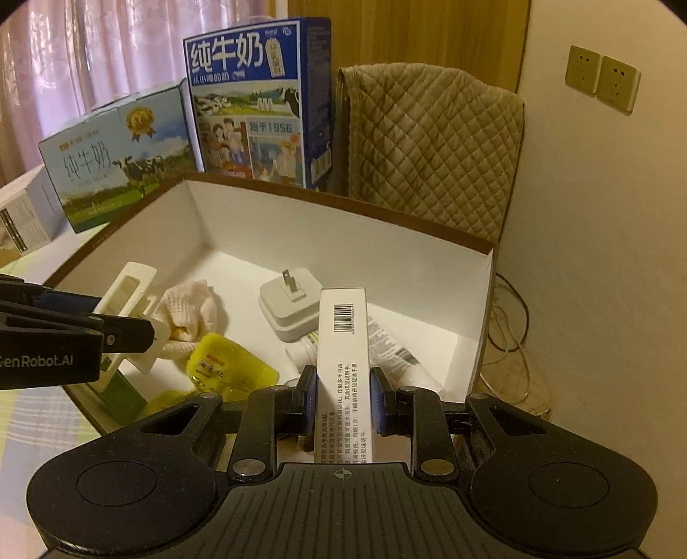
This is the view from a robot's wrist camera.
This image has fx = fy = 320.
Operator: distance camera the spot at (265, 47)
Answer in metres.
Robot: 0.335 m
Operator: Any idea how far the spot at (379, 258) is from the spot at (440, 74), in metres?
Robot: 0.452 m
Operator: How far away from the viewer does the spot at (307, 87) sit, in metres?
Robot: 0.374 m
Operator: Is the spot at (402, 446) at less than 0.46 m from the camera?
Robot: Yep
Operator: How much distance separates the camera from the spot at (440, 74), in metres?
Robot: 0.479 m
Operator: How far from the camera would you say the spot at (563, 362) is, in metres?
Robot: 0.580 m
